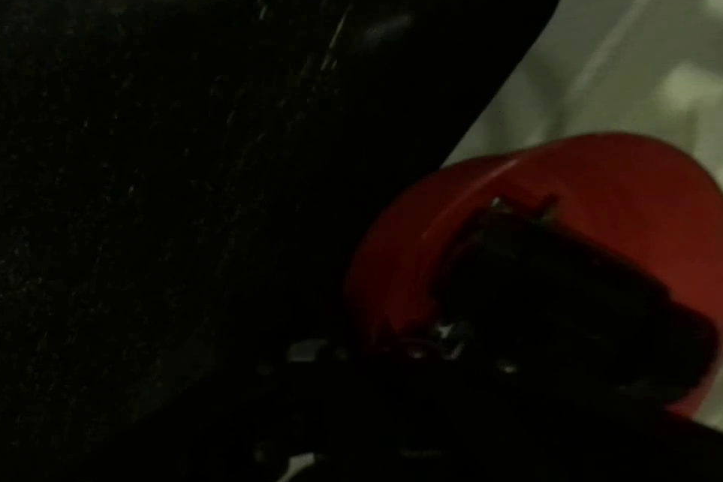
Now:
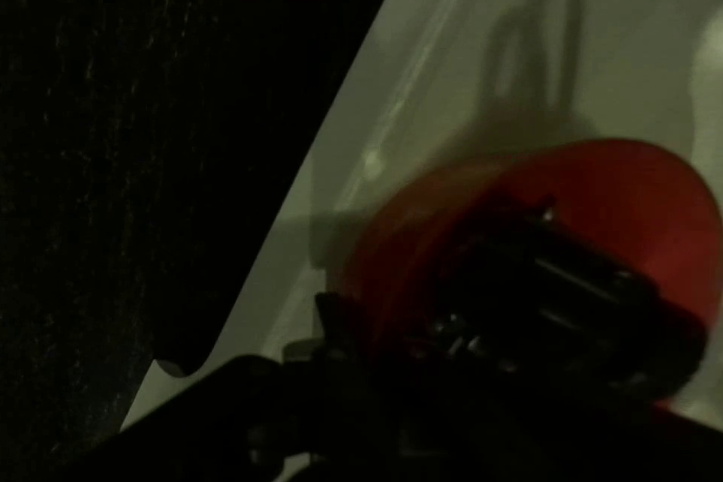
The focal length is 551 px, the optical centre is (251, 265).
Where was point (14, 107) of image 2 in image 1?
[162, 138]
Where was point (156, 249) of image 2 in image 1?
[243, 273]
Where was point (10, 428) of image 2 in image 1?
[85, 413]
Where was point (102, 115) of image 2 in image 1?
[228, 154]
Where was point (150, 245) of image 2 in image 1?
[240, 269]
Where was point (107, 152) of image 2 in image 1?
[225, 185]
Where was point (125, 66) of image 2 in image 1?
[255, 117]
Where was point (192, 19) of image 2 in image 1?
[316, 88]
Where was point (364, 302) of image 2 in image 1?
on the gripper
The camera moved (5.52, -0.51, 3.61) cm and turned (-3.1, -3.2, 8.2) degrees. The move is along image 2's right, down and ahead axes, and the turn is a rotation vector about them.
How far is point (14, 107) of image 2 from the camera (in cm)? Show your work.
In image 1: (162, 138)
Lens distortion: small
Corrected for the turn = (162, 138) rotated by (3.1, 3.2, -8.2) degrees = (173, 119)
Disparity in x = 173 - 14 = 159 px
Pixels from centre = 173 - 251 = -78 px
Depth = (focal length * move right - pixels from centre * move ahead) / disparity = (551 * 5.52 - (-78) * 3.61) / 159 = (3041.52 - (-281.58)) / 159 = 3323.1 / 159 = 20.9 cm
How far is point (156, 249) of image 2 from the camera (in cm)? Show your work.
In image 1: (243, 273)
Lens distortion: small
Corrected for the turn = (243, 273) rotated by (3.1, 3.2, -8.2) degrees = (273, 242)
Disparity in x = 273 - 156 = 117 px
Pixels from centre = 273 - 251 = 22 px
Depth = (focal length * move right - pixels from centre * move ahead) / disparity = (551 * 5.52 - 22 * 3.61) / 117 = (3041.52 - 79.42) / 117 = 2962.1 / 117 = 25.3 cm
